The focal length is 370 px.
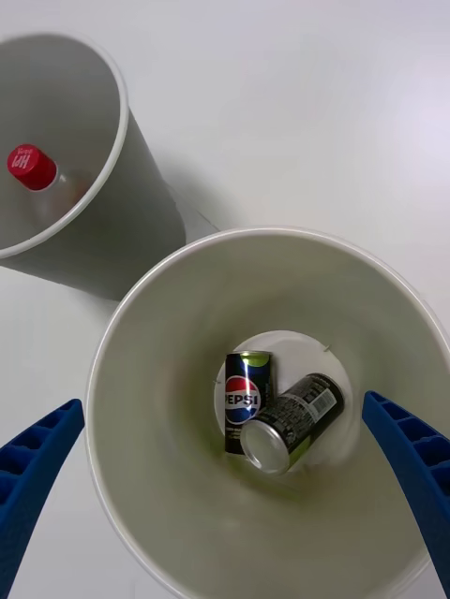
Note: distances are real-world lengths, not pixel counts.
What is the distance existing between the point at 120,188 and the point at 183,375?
17.0 centimetres

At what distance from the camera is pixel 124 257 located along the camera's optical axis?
355 mm

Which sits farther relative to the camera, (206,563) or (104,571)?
(104,571)

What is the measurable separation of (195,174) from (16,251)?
0.967ft

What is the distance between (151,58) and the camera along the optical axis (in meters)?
0.559

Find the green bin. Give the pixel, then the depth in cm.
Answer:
[158, 365], 29.3 cm

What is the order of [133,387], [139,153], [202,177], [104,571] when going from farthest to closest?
[202,177] → [104,571] → [139,153] → [133,387]

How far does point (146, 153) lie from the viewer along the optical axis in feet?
1.068

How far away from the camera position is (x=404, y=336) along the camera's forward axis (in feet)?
0.742

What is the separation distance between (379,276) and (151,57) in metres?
0.540

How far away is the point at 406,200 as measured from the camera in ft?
1.405

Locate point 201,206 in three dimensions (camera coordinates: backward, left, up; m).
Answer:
(-0.482, 0.026, 0.126)

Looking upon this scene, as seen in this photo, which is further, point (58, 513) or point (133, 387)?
point (58, 513)

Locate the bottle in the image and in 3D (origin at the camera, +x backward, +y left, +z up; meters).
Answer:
(30, 166), at (-0.294, 0.153, 0.110)

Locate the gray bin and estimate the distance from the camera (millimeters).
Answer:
(141, 226), 343 millimeters

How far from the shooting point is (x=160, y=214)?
378mm

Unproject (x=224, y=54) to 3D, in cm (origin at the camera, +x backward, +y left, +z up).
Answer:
(-53.1, -0.5, 36.2)

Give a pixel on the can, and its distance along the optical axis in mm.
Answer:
(246, 399), 349 mm

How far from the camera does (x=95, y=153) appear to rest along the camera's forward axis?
0.379 meters

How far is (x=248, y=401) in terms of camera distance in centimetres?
34.8

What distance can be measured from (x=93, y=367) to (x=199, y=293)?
0.310 feet
